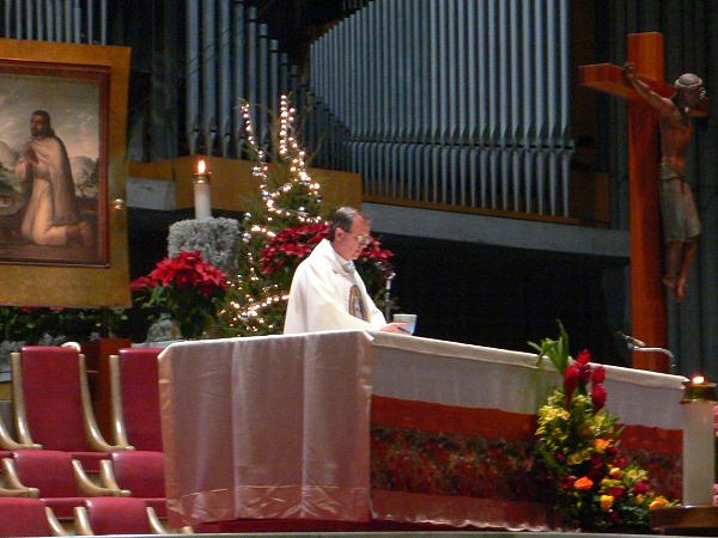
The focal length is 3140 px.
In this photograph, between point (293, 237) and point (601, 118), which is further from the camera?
point (601, 118)

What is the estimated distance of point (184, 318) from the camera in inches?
620

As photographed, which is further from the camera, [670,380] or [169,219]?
[169,219]

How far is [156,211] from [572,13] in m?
4.39

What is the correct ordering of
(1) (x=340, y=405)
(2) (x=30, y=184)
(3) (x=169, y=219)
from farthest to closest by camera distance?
(3) (x=169, y=219)
(2) (x=30, y=184)
(1) (x=340, y=405)

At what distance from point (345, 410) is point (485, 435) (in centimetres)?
65

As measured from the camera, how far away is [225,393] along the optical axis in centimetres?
1067

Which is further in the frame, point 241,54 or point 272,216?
point 241,54

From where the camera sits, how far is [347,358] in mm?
10092

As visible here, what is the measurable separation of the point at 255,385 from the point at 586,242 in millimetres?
13062

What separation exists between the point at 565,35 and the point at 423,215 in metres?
1.68

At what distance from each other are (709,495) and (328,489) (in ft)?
5.20

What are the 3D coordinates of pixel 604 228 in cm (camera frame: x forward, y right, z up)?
(2360, 185, 30)

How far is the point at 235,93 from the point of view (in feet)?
70.8

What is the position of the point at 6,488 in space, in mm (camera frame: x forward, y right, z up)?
(12908, -1449, -903)

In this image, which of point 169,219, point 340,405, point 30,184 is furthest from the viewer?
point 169,219

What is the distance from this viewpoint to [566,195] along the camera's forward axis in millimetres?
21731

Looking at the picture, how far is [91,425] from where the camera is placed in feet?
47.6

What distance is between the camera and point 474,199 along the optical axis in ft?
72.9

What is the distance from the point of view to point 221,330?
16722 mm

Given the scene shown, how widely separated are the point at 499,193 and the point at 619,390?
35.5ft

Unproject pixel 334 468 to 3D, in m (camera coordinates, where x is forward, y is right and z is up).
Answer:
(10.02, -0.08, -0.64)

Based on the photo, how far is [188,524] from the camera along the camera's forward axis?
10.6 meters
